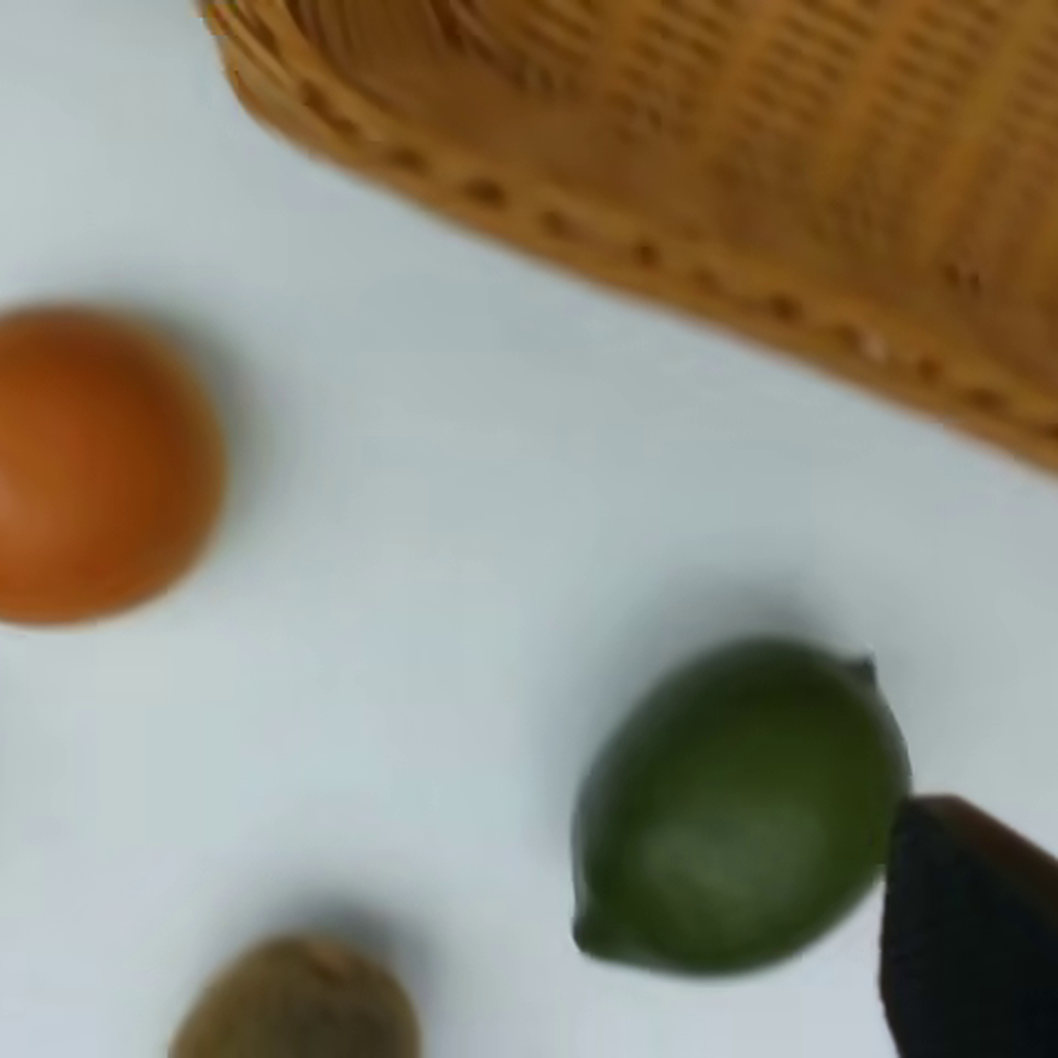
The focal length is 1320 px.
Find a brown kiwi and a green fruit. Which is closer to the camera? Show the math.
Brown kiwi: pixel (303, 997), depth ≈ 26.9 cm
Green fruit: pixel (739, 805), depth ≈ 24.4 cm
Compare the depths: 24.4 < 26.9
Closer: green fruit
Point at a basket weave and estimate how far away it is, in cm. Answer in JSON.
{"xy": [843, 181], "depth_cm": 27.3}
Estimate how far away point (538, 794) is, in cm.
30.9
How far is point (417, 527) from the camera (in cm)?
29.8
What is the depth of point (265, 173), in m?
0.283
